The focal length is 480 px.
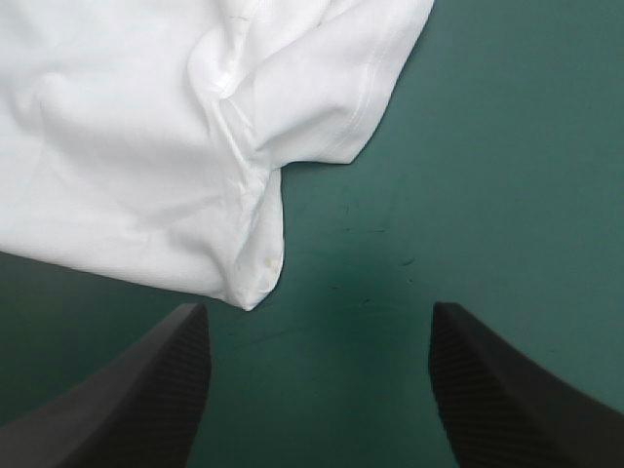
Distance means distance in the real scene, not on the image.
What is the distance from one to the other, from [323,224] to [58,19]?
0.705ft

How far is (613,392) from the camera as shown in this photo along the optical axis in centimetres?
26.1

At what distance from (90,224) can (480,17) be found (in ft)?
0.865

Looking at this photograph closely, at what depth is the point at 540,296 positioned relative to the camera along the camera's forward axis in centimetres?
27.0

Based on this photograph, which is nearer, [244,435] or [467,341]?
[467,341]

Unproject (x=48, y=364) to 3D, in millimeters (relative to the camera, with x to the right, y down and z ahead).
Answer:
(-159, 92, 294)

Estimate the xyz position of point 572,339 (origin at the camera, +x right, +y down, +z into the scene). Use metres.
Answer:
(0.143, 0.070, 0.266)

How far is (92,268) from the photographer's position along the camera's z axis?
11.19 inches

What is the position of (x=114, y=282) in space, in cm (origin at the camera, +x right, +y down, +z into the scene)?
(-12.0, 4.3, 29.6)

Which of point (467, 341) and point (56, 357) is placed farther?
point (56, 357)

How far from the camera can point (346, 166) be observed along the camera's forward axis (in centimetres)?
28.9

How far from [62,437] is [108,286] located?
0.810 feet

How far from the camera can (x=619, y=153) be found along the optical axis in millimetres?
274

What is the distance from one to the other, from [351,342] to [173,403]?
192mm

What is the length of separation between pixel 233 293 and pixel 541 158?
19.1 cm

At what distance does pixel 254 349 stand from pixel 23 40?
24.5 centimetres

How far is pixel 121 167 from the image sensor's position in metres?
0.283

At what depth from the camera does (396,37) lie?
0.267m

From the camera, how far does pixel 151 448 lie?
0.279 ft

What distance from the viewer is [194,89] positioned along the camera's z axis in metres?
0.263
